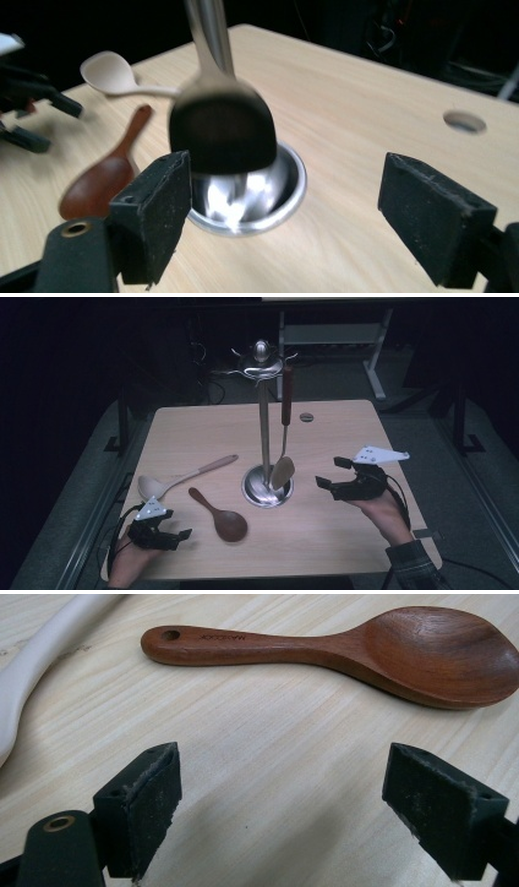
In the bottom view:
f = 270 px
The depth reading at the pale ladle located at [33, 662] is 141 mm.
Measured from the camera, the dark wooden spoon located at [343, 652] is 150 mm away.
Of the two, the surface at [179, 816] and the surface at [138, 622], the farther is the surface at [138, 622].
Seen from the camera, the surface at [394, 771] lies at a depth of 89 mm.
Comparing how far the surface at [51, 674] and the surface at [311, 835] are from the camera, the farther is the surface at [51, 674].
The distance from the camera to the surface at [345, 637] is 155 mm.
